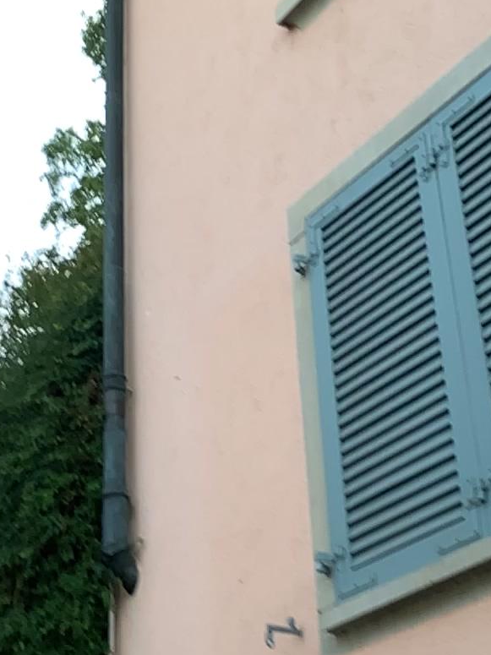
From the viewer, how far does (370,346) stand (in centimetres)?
440

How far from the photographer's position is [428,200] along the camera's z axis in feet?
14.1

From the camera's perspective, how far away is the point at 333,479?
4.39 metres

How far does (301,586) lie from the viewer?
14.5ft

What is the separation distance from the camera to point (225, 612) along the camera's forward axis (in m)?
4.78
